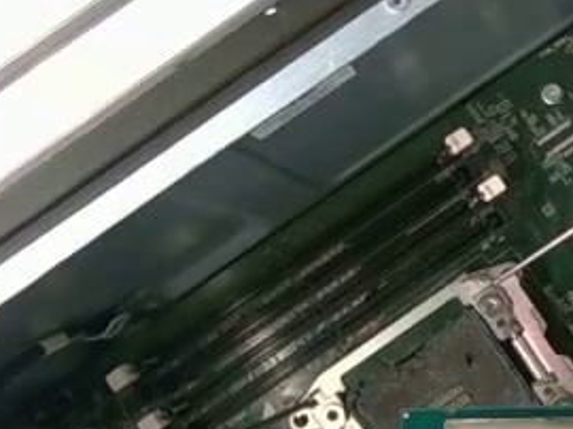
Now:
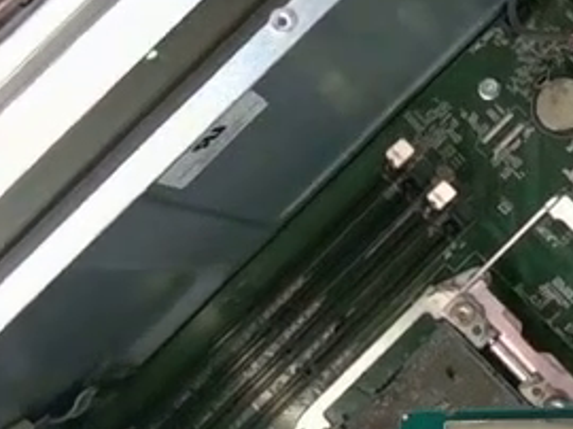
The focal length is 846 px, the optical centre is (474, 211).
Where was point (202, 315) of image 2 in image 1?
[241, 262]
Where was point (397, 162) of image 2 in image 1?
[455, 149]
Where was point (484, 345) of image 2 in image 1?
[506, 338]
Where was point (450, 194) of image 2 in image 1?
[500, 188]
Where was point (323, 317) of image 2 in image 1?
[356, 285]
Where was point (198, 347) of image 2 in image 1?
[232, 292]
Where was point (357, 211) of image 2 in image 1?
[406, 189]
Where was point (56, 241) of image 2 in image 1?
[153, 168]
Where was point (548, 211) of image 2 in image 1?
out of view
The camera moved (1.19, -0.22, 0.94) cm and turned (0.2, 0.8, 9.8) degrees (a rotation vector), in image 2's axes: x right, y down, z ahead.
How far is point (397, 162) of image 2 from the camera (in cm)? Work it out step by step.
Match in image 1: (455, 149)
Lens distortion: small
Corrected for the turn = (455, 149) rotated by (-0.2, -0.8, -9.8) degrees = (433, 157)
Parallax in x = 433 - 397 = 36 px
Pixels from centre = 433 - 474 = -41 px
Depth = (focal length * move right - pixels from centre * move ahead) / parallax = (846 * 1.19 - (-41) * 0.94) / 36 = (1006.74 - (-38.54)) / 36 = 1045.28 / 36 = 29.0 cm
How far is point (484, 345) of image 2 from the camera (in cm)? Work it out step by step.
Match in image 1: (506, 338)
Lens distortion: small
Corrected for the turn = (506, 338) rotated by (-0.2, -0.8, -9.8) degrees = (516, 335)
Parallax in x = 516 - 484 = 32 px
Pixels from centre = 516 - 474 = 42 px
Depth = (focal length * move right - pixels from centre * move ahead) / parallax = (846 * 1.19 - 42 * 0.94) / 32 = (1006.74 - 39.48) / 32 = 967.26 / 32 = 30.2 cm
